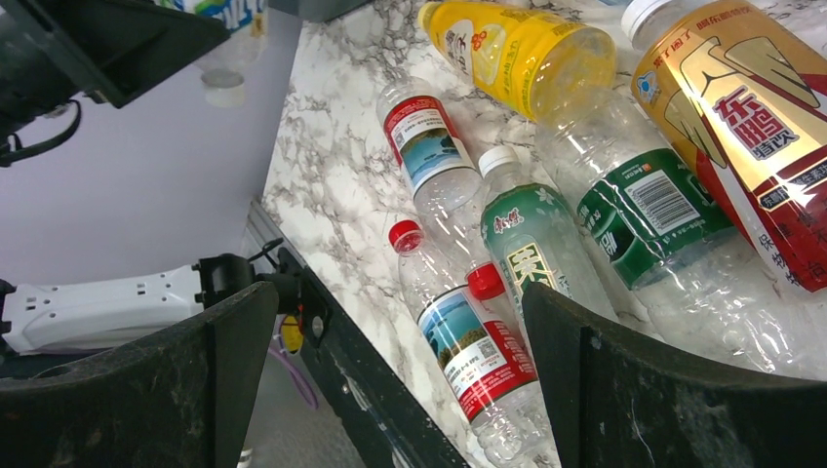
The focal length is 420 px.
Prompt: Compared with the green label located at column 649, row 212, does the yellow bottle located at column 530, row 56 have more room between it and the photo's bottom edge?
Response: yes

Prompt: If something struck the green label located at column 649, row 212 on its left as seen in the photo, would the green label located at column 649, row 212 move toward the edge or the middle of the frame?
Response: the edge

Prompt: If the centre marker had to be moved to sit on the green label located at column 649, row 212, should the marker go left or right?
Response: right

